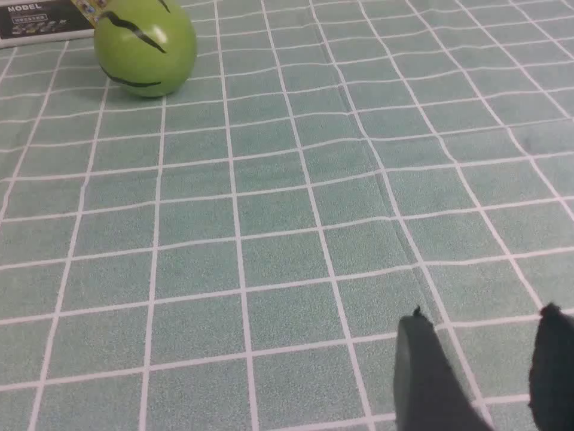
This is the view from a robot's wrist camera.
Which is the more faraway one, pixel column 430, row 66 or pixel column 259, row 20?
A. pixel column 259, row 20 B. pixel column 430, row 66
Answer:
A
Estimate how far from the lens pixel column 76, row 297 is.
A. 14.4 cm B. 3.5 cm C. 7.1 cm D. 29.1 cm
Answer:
D
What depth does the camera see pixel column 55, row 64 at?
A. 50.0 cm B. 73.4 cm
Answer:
A
